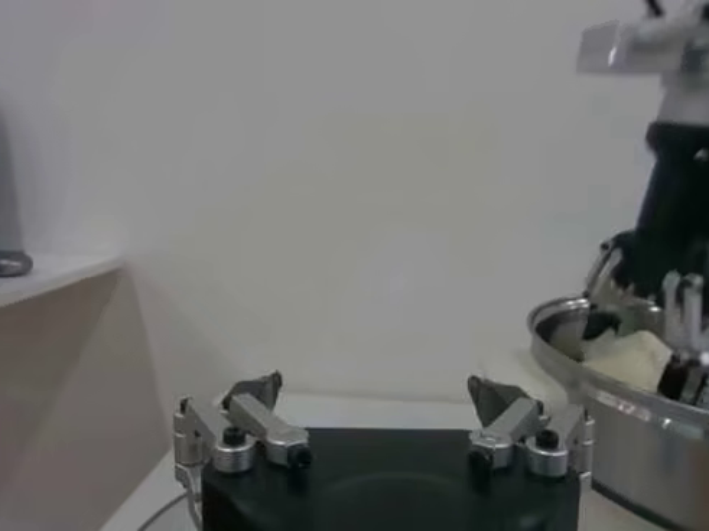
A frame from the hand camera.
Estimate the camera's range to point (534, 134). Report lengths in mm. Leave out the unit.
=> 637
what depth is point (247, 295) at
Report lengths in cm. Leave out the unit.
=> 72.2
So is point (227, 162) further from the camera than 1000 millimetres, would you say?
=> No.
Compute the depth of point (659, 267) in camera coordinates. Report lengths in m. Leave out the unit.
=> 0.323
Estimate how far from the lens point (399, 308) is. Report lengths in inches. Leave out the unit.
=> 27.2
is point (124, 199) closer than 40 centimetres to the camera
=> No.
